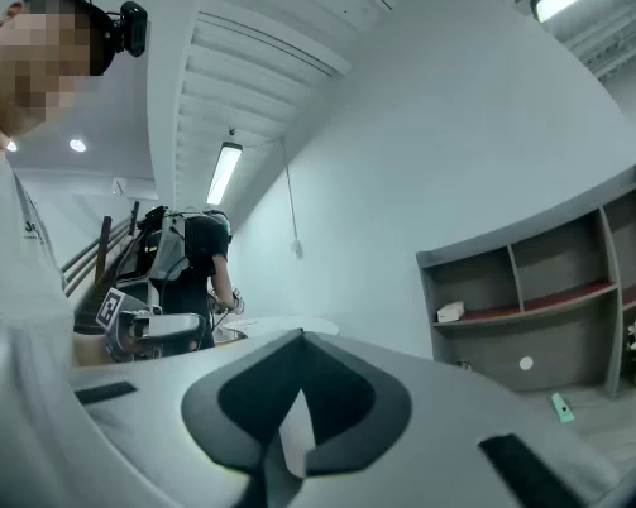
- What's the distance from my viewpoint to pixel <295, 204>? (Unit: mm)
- Roughly 1593 mm.
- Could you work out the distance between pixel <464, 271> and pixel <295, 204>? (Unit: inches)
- That's roughly 51.8 in.
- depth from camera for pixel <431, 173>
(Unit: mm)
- Estimated at 715 mm.
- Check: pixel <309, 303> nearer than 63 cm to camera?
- nope
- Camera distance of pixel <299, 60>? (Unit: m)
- Approximately 1.006 m.
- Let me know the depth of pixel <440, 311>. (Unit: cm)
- About 60.4 cm from the camera.
